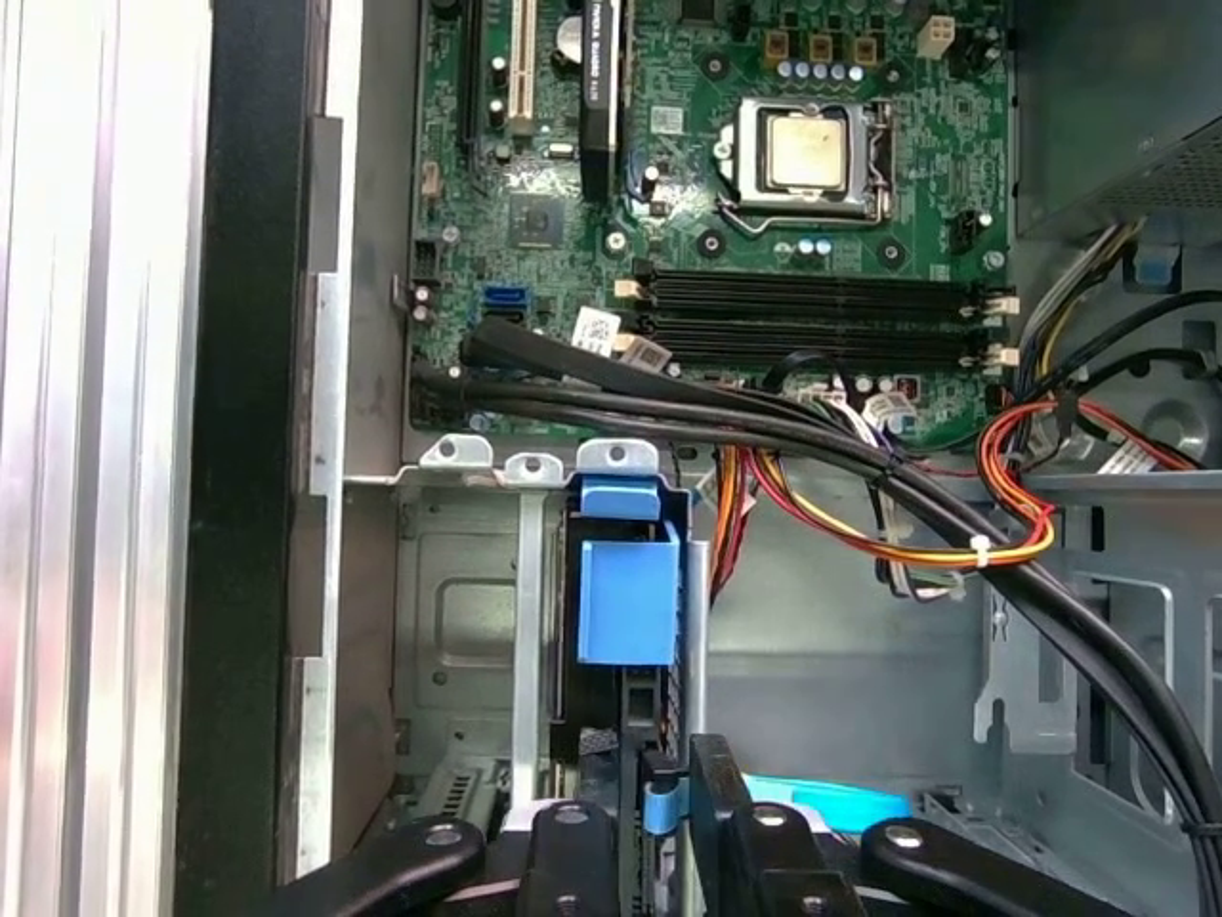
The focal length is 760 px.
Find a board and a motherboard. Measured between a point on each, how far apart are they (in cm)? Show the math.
Board: at (951, 123), depth: about 31.5 cm
Motherboard: at (694, 190), depth: about 30.8 cm
Offset in the image plane: about 11.4 cm
Depth offset = 31.5 - 30.8 = 0.7 cm
Total distance = sqrt(offset in the image plane^2 + depth offset^2) = sqrt(11.4^2 + 0.7^2) = 11.4 cm
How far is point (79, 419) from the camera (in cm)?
31.1
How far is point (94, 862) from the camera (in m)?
0.309
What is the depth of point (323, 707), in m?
0.148
